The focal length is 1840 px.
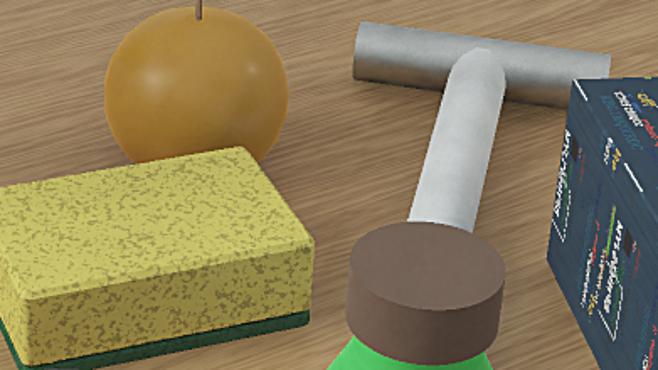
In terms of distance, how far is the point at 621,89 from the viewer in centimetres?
67.3

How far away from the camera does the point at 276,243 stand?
2.139ft

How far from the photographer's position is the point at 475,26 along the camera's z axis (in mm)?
887

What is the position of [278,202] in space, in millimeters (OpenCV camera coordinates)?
(-18, 6, 674)

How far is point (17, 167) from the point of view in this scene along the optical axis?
0.755m

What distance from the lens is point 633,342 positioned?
0.628 meters

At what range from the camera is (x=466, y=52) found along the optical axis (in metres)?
0.812

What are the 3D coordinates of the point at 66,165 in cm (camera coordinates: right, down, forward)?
(-10.9, -0.8, 75.8)

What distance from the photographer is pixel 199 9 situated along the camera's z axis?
0.722 m

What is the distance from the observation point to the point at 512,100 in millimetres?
818

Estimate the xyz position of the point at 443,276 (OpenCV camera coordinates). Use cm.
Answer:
(2.2, 1.7, 35.6)

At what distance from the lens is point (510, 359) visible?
0.667 meters
